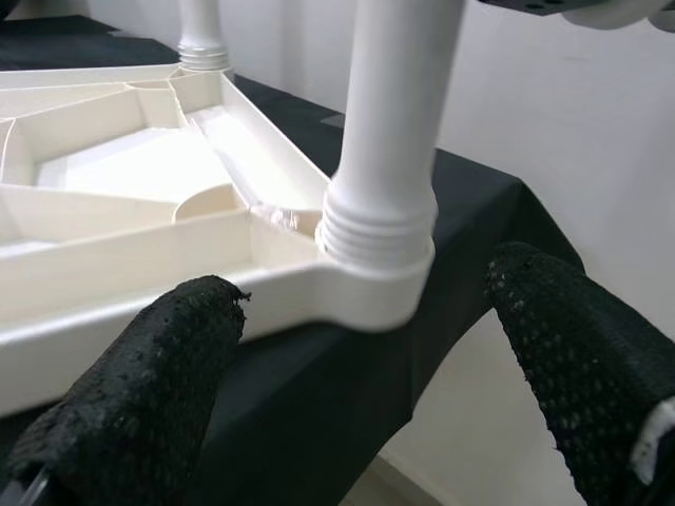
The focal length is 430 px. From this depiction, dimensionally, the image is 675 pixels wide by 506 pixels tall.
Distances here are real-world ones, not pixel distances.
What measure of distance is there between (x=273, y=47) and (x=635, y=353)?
2.045 ft

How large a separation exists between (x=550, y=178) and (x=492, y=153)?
0.064 meters

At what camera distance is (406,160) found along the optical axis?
183mm

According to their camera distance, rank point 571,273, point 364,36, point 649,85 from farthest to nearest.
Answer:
1. point 649,85
2. point 364,36
3. point 571,273

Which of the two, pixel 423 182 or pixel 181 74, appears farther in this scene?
pixel 181 74

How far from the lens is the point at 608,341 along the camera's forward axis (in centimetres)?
6.5

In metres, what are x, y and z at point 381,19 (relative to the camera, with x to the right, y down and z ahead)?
(0.014, -0.085, 0.155)

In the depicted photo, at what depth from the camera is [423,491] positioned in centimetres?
79.8

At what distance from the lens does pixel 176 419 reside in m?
0.068

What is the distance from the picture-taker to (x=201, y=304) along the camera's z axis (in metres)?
0.082

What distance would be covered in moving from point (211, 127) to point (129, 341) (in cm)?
38.1

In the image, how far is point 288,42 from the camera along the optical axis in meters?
0.570

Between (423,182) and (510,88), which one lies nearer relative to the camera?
(423,182)

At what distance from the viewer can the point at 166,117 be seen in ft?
1.277

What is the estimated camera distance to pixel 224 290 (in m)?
0.093

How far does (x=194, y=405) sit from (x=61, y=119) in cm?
35.3

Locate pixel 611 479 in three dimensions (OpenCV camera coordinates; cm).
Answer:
(3.9, 3.3, 6.1)
